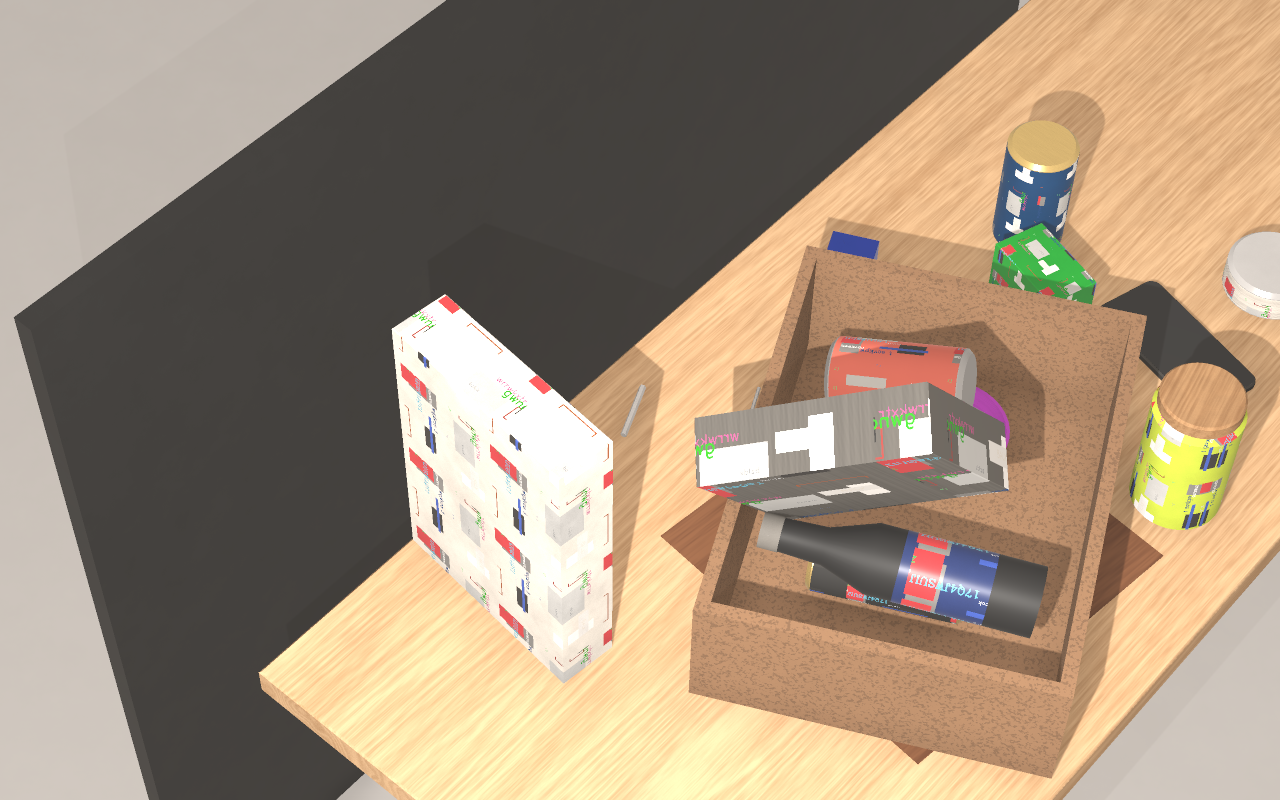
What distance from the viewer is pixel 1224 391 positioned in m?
2.084

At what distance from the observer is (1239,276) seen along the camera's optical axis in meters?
2.308

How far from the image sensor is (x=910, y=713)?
1997 mm

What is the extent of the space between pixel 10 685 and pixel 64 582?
149 millimetres

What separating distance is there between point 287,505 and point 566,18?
1.716ft

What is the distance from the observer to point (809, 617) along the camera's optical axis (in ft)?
6.908

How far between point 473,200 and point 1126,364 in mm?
619

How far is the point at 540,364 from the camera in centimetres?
261.2

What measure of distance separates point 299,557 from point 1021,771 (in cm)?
77.2

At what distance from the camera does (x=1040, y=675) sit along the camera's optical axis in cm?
207.2

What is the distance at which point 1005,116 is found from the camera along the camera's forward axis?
248.3cm

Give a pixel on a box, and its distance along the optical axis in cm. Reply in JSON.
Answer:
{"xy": [852, 452], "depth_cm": 189.9}

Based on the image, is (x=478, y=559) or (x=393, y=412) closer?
(x=478, y=559)

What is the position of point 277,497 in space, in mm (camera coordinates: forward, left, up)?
(2339, 337, -91)

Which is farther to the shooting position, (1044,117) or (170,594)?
(1044,117)

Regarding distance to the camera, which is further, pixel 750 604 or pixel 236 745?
pixel 236 745

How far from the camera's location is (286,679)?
2065mm

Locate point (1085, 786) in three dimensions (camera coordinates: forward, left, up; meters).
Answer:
(2.812, -0.497, -0.431)
